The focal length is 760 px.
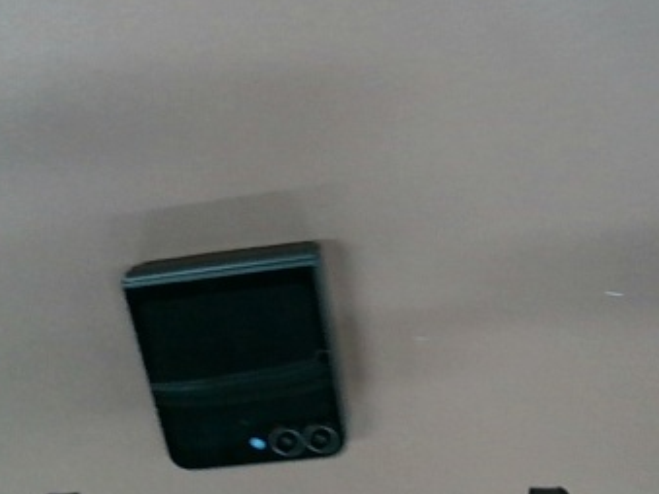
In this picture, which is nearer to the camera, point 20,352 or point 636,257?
point 636,257

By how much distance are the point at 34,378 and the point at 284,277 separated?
11.6cm

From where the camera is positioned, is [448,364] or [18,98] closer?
[18,98]

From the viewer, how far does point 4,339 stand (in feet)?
0.977

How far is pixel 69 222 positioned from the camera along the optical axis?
280 mm

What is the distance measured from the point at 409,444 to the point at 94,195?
154 millimetres

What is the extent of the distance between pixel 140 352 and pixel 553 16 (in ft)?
0.607

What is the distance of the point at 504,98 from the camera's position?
0.253 m

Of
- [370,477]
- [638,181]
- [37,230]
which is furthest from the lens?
[370,477]

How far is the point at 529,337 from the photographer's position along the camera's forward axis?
281 millimetres

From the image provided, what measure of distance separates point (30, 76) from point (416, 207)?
14.3 centimetres

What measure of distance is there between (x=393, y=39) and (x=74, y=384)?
0.182 meters

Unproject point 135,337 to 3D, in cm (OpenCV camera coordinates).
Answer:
(-7.5, 3.5, 29.4)

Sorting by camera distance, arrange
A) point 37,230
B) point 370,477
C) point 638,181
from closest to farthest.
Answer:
point 638,181
point 37,230
point 370,477

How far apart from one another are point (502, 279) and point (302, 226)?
7.6 centimetres

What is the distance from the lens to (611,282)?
27.2 centimetres

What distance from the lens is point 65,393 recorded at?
304 mm

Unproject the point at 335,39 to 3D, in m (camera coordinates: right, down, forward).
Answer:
(0.002, -0.070, 0.251)

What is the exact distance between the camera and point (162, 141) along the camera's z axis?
0.877 ft

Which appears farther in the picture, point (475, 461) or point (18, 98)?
point (475, 461)

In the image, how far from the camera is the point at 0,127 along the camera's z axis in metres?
0.270

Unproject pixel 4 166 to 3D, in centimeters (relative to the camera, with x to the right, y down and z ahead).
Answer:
(-11.7, -2.9, 27.4)

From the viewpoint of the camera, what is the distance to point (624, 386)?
28.5 centimetres
